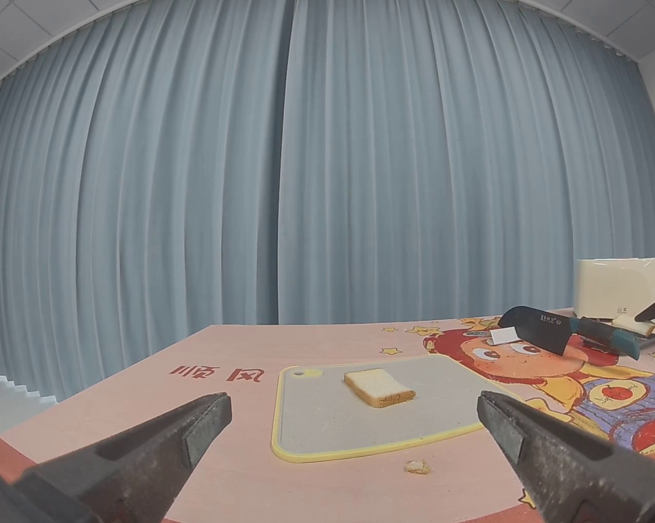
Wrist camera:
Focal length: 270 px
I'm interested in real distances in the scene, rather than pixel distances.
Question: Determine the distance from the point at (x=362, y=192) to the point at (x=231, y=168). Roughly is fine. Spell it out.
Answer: sixty-two centimetres

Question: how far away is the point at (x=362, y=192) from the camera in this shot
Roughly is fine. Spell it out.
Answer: one hundred nineteen centimetres

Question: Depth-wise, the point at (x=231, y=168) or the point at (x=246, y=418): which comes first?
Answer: the point at (x=246, y=418)

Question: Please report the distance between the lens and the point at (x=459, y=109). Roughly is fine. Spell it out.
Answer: one hundred nineteen centimetres

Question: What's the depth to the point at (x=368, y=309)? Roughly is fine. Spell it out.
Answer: one hundred eighteen centimetres

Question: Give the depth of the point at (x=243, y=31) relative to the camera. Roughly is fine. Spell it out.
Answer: one hundred twenty centimetres

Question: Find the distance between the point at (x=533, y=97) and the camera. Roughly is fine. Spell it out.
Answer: one hundred nineteen centimetres

